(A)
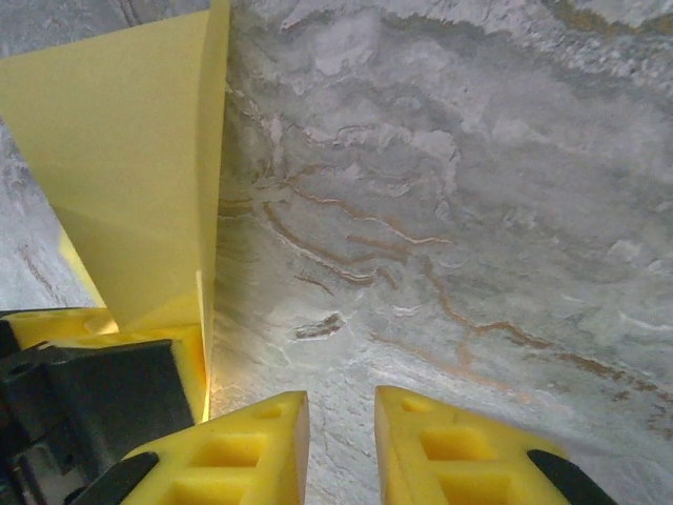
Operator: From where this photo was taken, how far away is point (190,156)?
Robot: Point (190,156) is at a depth of 16.8 cm.
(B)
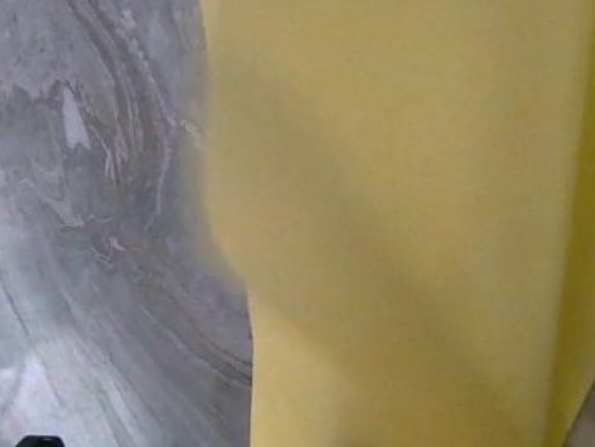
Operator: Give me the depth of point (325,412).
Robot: Point (325,412) is at a depth of 10.0 cm.
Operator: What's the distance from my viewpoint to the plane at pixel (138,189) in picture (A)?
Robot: The estimated depth of the plane at pixel (138,189) in picture (A) from the camera is 17.7 cm.
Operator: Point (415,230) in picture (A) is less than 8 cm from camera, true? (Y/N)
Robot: N
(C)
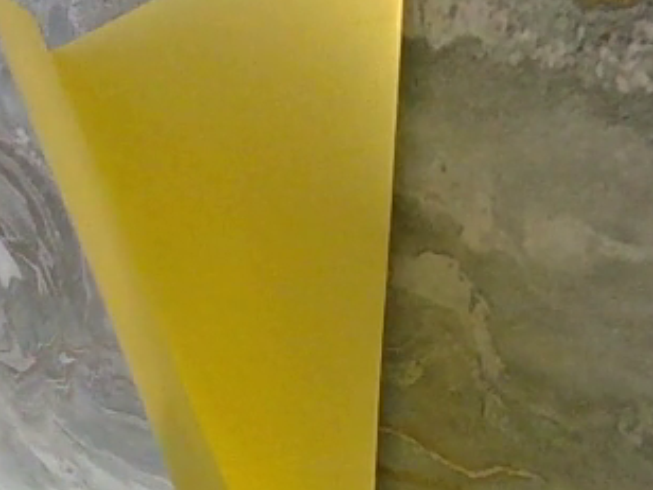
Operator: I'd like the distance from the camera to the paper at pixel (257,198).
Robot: In this image, the depth of the paper at pixel (257,198) is roughly 11.9 cm.
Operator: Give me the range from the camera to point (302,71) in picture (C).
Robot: Point (302,71) in picture (C) appears at a camera distance of 10.6 cm.
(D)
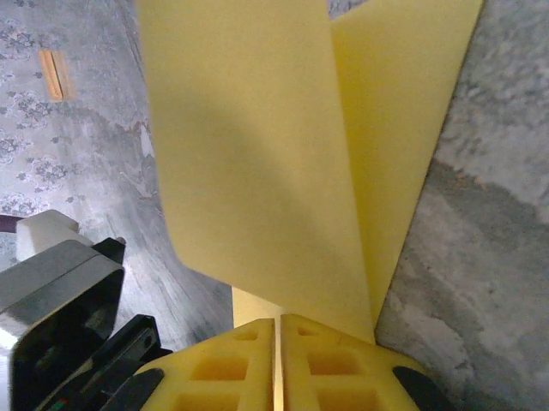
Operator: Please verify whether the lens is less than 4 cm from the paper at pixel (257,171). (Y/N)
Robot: N
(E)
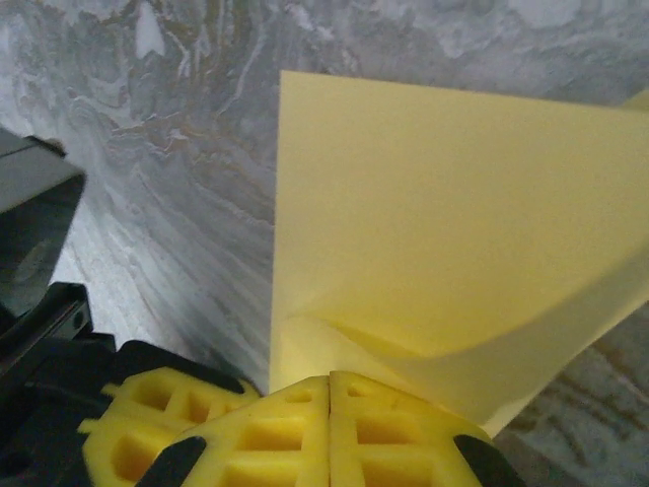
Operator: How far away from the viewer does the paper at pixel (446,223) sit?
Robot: The paper at pixel (446,223) sits 7.3 cm from the camera.
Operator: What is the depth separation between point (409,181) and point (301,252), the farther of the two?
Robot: The depth of point (301,252) exceeds that of point (409,181) by 2.5 cm.
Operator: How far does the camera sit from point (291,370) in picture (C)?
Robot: Point (291,370) in picture (C) appears at a camera distance of 12.7 cm.
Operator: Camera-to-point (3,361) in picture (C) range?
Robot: Point (3,361) in picture (C) is at a depth of 27.1 cm.
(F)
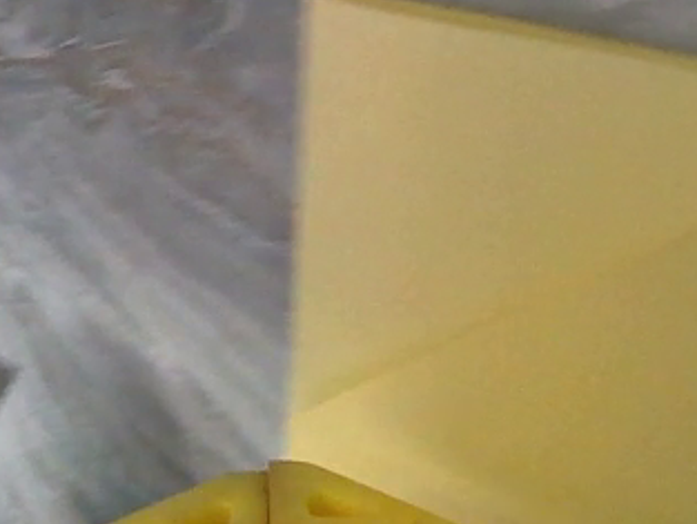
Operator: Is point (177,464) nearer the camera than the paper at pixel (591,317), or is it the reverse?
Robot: In the depth comparison of point (177,464) and the paper at pixel (591,317), the closer one is the paper at pixel (591,317).
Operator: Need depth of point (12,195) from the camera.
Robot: From the look of it, point (12,195) is 20.6 cm from the camera.
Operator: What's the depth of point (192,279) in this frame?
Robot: The distance between the lens and point (192,279) is 15.7 cm.
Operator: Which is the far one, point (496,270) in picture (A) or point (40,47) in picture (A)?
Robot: For point (496,270) in picture (A) versus point (40,47) in picture (A), the deeper object is point (40,47) in picture (A).
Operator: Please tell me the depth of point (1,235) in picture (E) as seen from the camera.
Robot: Point (1,235) in picture (E) lies at roughly 6.9 cm from the camera.
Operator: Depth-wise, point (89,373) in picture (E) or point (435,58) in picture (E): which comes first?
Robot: When point (89,373) in picture (E) and point (435,58) in picture (E) are compared by distance to the camera, the closer is point (435,58) in picture (E).
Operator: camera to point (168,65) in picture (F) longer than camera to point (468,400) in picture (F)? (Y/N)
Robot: Y
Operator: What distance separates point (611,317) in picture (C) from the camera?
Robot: The range from the camera to point (611,317) in picture (C) is 8.7 cm.
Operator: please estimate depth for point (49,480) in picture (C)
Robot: The distance from the camera to point (49,480) in picture (C) is 27.9 cm.
